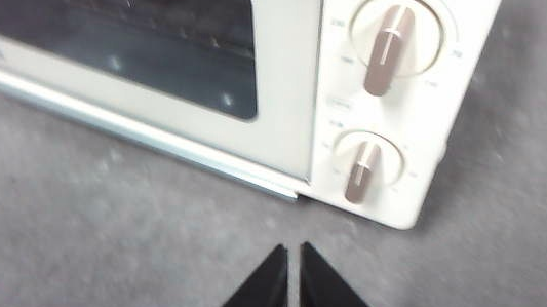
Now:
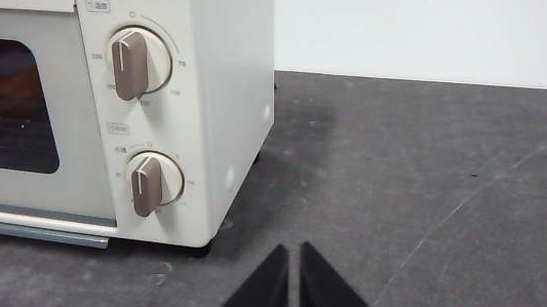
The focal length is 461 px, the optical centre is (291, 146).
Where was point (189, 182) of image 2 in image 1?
[410, 174]
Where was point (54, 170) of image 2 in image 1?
[250, 118]
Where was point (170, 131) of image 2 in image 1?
[406, 121]
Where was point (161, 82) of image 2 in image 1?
[417, 69]
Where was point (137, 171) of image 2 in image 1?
[359, 164]
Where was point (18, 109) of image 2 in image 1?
[222, 54]
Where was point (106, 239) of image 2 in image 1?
[295, 195]
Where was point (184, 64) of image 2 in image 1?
[459, 55]
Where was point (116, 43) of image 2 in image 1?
[385, 32]
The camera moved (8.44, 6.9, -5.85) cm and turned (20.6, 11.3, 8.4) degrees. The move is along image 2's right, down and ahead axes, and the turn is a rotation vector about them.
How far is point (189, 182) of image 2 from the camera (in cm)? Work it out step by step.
Match in image 1: (410, 174)
Lens distortion: small
Without the rotation = (410, 174) rotated by (-20.6, -11.3, -8.4) degrees = (337, 335)
Disparity in y = 335 - 182 = 153 px
Pixels from centre = 335 - 146 = 189 px
Depth = (focal length × move down - pixels from centre × move ahead) / disparity = (461 × 6.9 - 189 × (-5.85)) / 153 = (3180.9 - (-1105.65)) / 153 = 4286.55 / 153 = 28.0 cm
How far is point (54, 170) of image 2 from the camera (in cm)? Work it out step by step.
Match in image 1: (250, 118)
Lens distortion: small
Without the rotation = (250, 118) rotated by (-20.6, -11.3, -8.4) degrees = (159, 305)
Disparity in y = 305 - 170 = 135 px
Pixels from centre = 305 - 146 = 159 px
Depth = (focal length × move down - pixels from centre × move ahead) / disparity = (461 × 6.9 - 159 × (-5.85)) / 135 = (3180.9 - (-930.15)) / 135 = 4111.05 / 135 = 30.5 cm
